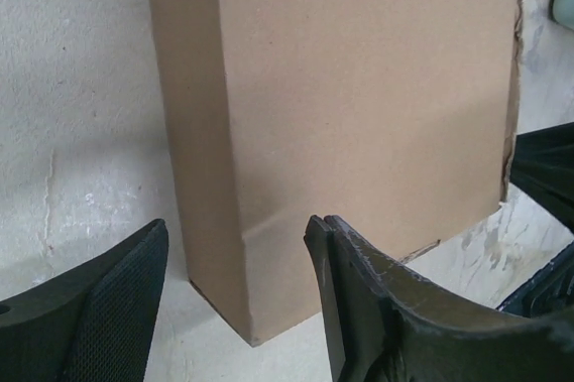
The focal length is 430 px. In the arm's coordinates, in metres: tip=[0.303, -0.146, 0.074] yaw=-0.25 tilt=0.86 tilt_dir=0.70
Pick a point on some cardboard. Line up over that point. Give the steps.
Cardboard: at (334, 8)
Where the gripper would land: (242, 219)
Gap right in the image ≈ 0.035 m
Gap up in the image ≈ 0.072 m
Image right, in the arm's axes = (cos(yaw), sin(yaw)) = (cos(-0.25), sin(-0.25)) = (0.969, -0.247)
Image up, in the arm's axes = (-sin(yaw), cos(yaw)) = (0.247, 0.969)
Move = gap right × image right + gap up × image up = 0.035 × (0.969, -0.247) + 0.072 × (0.247, 0.969) = (0.052, 0.061) m
Goal = tip + move = (0.303, -0.146) + (0.052, 0.061) = (0.355, -0.085) m
Length of the move = √(0.052² + 0.061²) = 0.080 m
Already lined up (within 0.02 m)? 0.080 ≥ 0.02, so no
